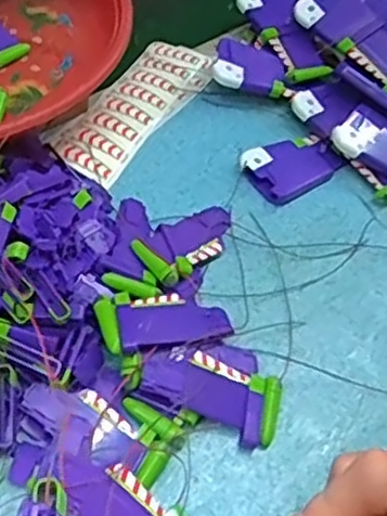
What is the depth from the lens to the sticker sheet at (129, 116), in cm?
62.7
